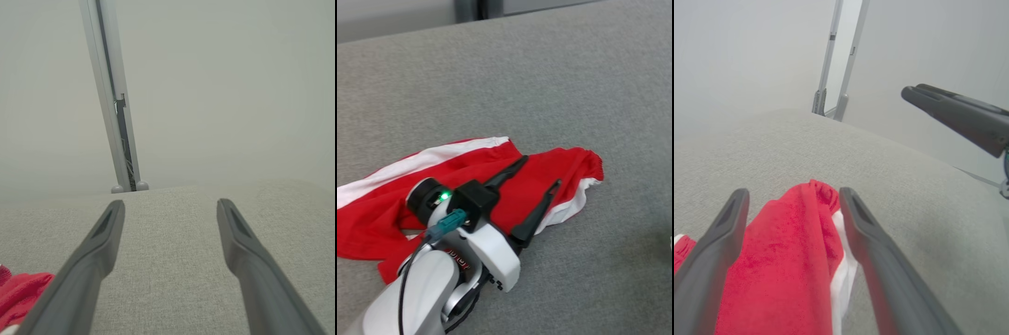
- Between the garment at (783, 260) and the point at (760, 304), how far is it? Give it in inches.
- Between the point at (760, 304) and the garment at (783, 260), the distance is 1.2in.
- Which is at a greater distance from the camera, the garment at (783, 260) or the point at (1003, 314)?
- Comparing how far the garment at (783, 260) and the point at (1003, 314) are from the camera, the farther is the point at (1003, 314).
- At what distance from the camera does the point at (675, 253) appear? Give it in inches.
- The z-distance from the camera to the point at (675, 253) is 5.1in.
- How long would a straight line from the point at (903, 140) to the point at (845, 77) be? Give it in inches.
- The point at (903, 140) and the point at (845, 77) sit about 15.9in from each other.
- what is distance of the point at (760, 304) to the camera
Give it in inches.
- From where the picture was taken, the point at (760, 304) is about 5.0in away.
- Find the distance between the point at (1003, 314) and the point at (931, 137). Give it in inches.
- The point at (931, 137) lies at a distance from the point at (1003, 314) of about 37.5in.
- closer to camera: the point at (903, 140) or the point at (997, 78)?
- In the comparison between the point at (903, 140) and the point at (997, 78), the closer to the camera is the point at (997, 78).
- the depth at the point at (845, 77)? Give it in inches.
- The distance between the lens and the point at (845, 77) is 44.7in.
